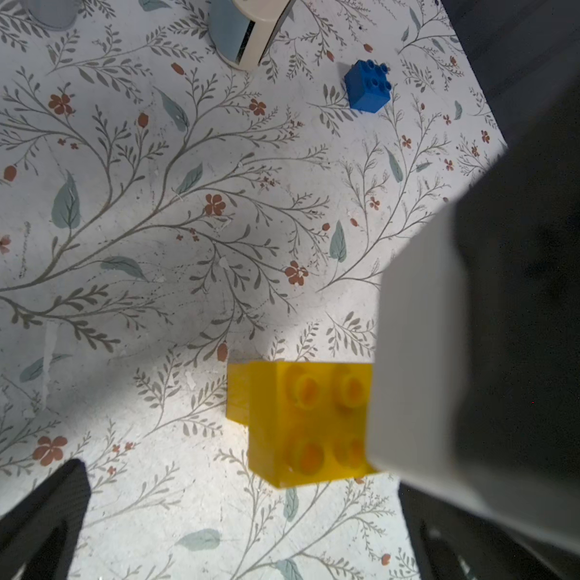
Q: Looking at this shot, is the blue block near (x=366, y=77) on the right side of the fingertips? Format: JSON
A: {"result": true}
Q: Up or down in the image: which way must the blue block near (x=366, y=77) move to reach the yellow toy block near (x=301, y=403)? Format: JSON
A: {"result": "down"}
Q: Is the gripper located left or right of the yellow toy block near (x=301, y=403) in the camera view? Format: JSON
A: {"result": "left"}
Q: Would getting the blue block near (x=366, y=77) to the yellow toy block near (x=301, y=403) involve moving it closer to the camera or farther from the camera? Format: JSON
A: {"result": "closer"}
